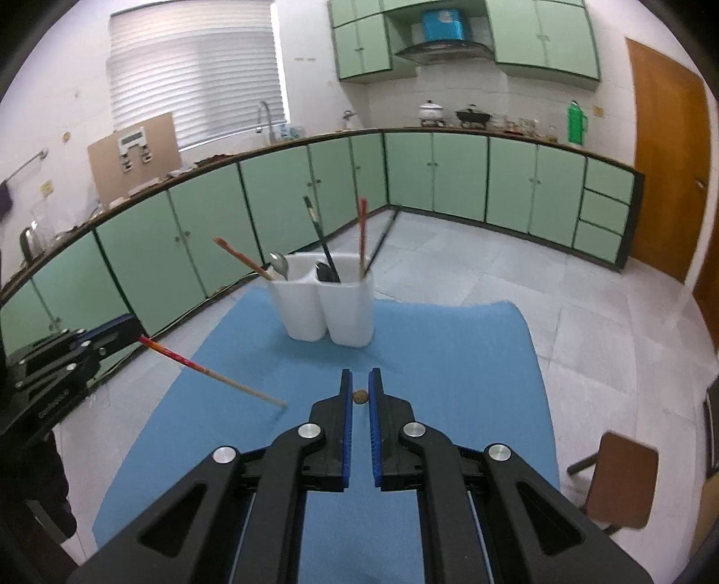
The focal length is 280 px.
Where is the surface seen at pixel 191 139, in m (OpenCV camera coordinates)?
(-1.191, -1.185, 1.443)

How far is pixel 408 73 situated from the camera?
1.899 m

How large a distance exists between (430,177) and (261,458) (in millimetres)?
2387

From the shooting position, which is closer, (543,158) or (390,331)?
(390,331)

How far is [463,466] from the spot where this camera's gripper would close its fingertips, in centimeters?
7.1

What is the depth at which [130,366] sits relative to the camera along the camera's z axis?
44.11 inches

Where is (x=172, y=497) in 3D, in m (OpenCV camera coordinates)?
(-0.045, 0.047, 0.043)

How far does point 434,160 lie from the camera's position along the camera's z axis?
1964 mm

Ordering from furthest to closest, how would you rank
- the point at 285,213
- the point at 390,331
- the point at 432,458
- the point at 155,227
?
the point at 285,213 → the point at 155,227 → the point at 390,331 → the point at 432,458

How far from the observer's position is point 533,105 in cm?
151.0

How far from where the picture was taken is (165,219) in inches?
43.95

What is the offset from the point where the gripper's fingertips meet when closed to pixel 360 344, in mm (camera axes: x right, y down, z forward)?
(2, 22, 284)

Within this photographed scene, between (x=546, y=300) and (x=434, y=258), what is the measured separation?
738 millimetres

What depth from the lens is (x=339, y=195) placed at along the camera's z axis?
1972mm

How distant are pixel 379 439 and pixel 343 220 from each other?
2148mm

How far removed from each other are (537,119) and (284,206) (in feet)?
7.235

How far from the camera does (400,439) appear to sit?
0.075 meters

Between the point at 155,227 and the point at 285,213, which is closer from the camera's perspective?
the point at 155,227

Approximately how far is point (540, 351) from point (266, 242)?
5.360ft

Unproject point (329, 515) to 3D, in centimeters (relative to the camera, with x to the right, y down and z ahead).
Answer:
(-3.0, 21.5, 22.3)

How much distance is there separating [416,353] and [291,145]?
163.0 centimetres

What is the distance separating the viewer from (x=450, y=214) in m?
2.153

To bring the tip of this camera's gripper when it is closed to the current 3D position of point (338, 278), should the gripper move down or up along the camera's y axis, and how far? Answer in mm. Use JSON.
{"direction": "up", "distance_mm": 74}

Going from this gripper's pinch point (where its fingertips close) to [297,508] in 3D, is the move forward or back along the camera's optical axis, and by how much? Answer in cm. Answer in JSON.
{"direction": "back", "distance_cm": 7.9}

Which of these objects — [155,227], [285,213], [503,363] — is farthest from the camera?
[285,213]

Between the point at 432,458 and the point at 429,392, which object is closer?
the point at 432,458

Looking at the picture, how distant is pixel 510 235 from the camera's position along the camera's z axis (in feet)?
6.182
